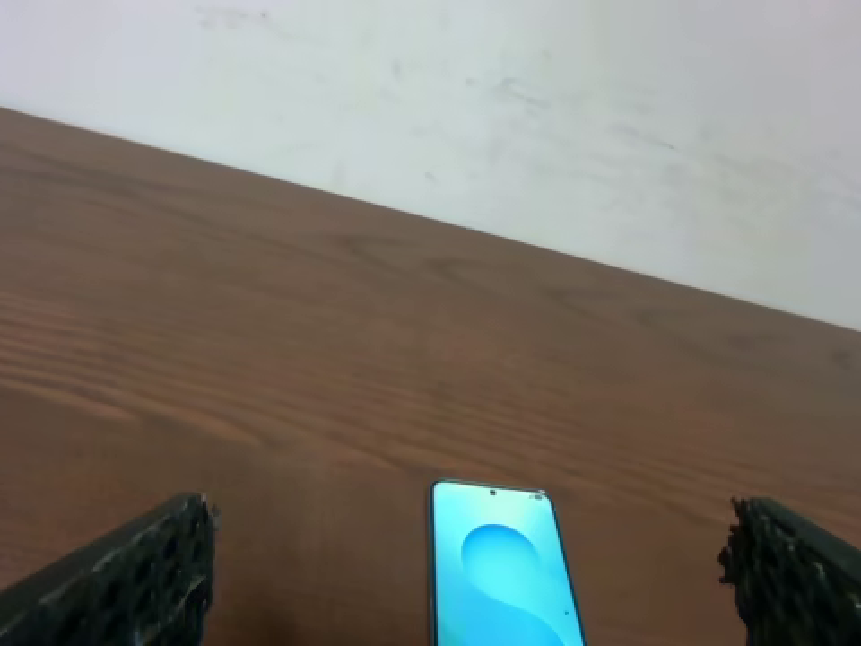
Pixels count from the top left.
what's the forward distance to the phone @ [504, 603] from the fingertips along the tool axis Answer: Roughly 106mm.
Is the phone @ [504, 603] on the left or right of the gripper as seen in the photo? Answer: Right.
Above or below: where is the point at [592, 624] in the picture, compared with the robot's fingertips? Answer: Below.
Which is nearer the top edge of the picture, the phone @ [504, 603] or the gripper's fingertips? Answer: The gripper's fingertips.
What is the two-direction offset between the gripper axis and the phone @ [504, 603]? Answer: Right: 15mm, down: 153mm.
